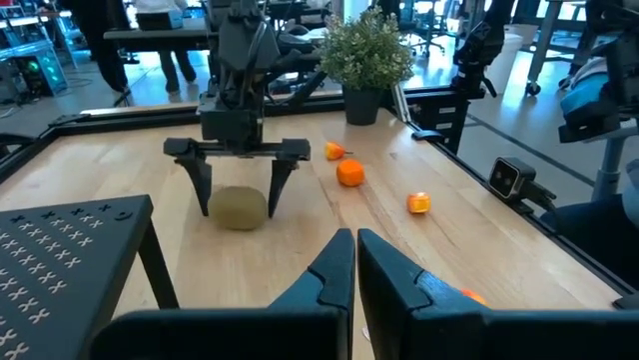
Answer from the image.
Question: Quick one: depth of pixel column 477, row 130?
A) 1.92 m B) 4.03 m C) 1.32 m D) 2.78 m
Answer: D)

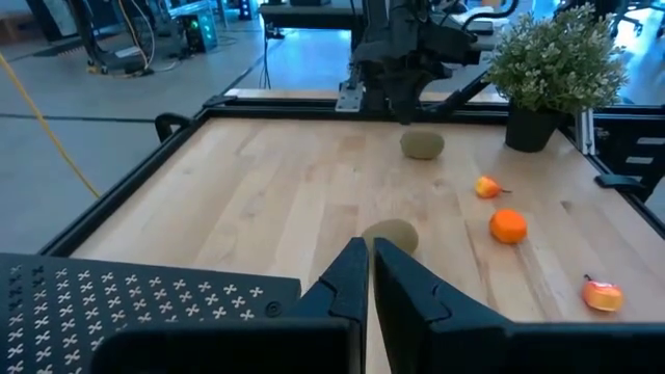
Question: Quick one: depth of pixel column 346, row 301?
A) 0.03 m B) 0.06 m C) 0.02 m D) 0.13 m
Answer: B)

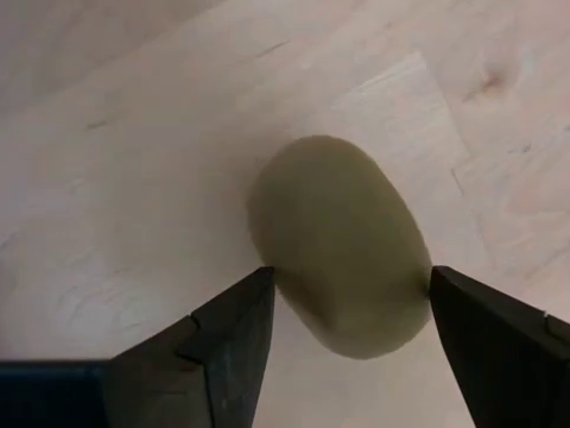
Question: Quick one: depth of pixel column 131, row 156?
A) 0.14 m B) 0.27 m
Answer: A)

